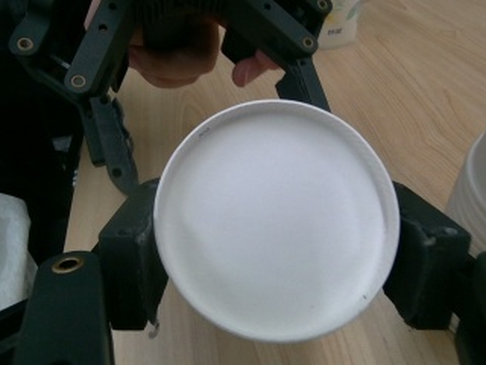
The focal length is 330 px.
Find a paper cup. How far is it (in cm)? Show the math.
Position in the image: (275, 206)
Endpoints: (190, 134), (363, 308)
Apparent size = sqrt((363 - 190)**2 + (308 - 134)**2) = 245 px
Real size ~ 5.6 cm
Depth = focal length * real size / apparent size = 330 * 5.6 / 245 = 7.5 cm
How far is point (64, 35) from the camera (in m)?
0.137
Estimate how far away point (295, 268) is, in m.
0.076
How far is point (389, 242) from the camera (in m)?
0.075
